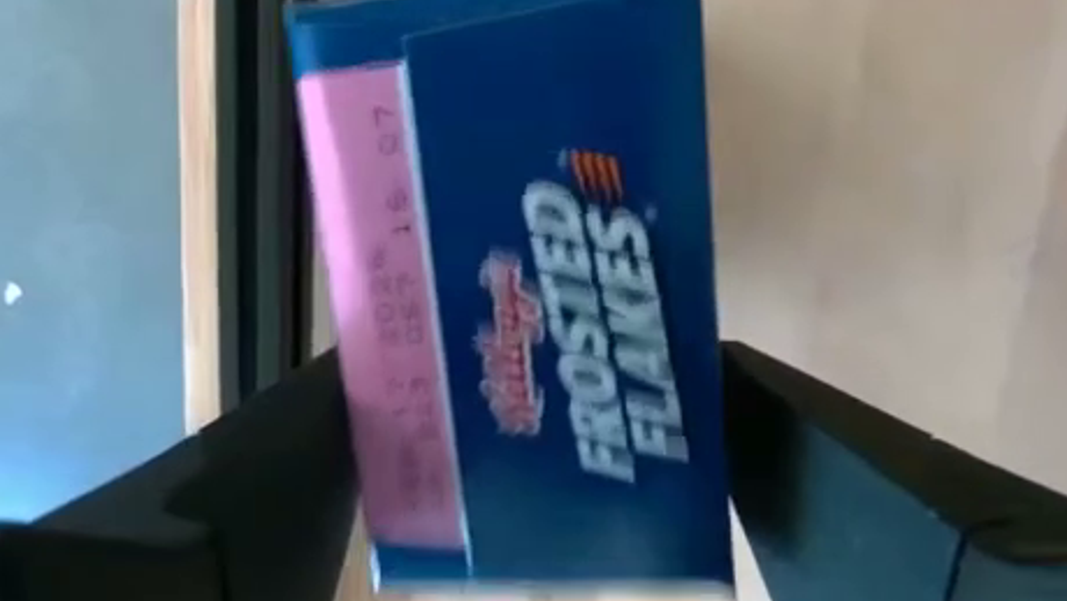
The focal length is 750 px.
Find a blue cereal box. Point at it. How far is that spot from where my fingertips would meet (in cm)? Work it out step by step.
Where the fingertips would meet: pixel (553, 378), depth: about 11.0 cm
Blue cereal box: pixel (502, 91), depth: about 7.6 cm
Forward = object depth - fingertip depth = 7.6 - 11.0 = -3.4 cm
Right of the fingertips: about -0.8 cm
Down from the fingertips: about -3.5 cm
Total distance = sqrt(forward^2 + right^2 + down^2) = sqrt((-3.4)^2 + (-0.8)^2 + (-3.5)^2) = 4.9 cm
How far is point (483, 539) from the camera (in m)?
0.085
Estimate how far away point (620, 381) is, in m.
0.079
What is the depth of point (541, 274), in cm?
7.8
